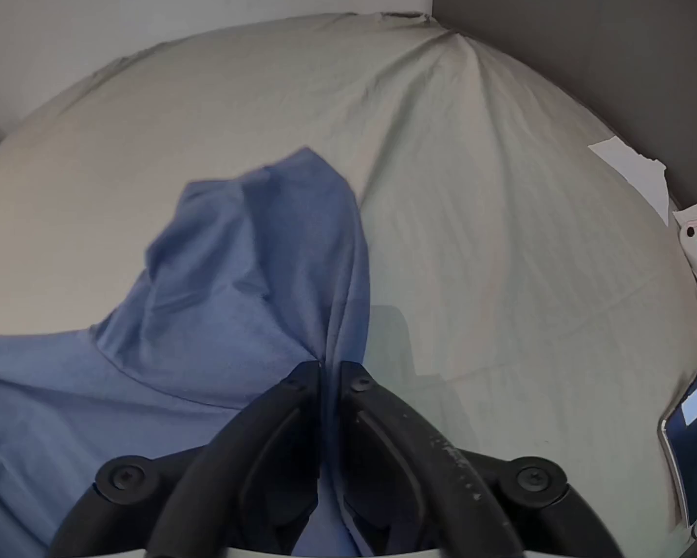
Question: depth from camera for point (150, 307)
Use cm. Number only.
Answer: 13.9

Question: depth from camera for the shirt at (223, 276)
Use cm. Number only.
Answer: 15.2

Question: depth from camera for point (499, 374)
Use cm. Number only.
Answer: 13.9

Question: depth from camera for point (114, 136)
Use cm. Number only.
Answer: 26.5

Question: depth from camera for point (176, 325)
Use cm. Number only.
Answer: 14.0

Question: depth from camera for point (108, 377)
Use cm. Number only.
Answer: 12.0

